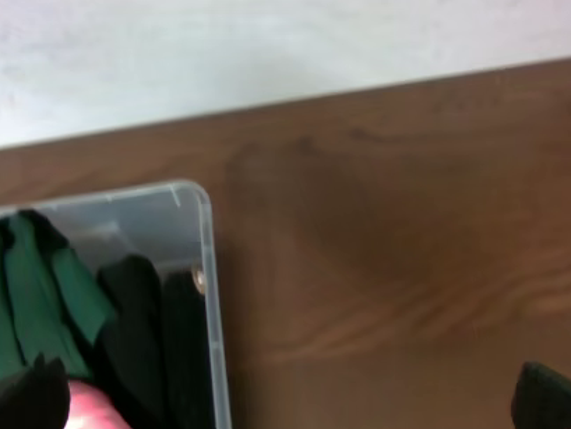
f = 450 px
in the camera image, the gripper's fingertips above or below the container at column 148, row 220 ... below
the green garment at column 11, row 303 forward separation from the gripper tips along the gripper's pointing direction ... 8.0 in
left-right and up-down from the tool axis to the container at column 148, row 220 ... left 5.5 in and down 4.1 in
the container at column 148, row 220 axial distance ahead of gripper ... 13.1 in
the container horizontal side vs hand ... left
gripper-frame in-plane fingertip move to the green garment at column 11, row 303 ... left 8.1 in and down 4.5 in
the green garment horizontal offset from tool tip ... left 8.1 in
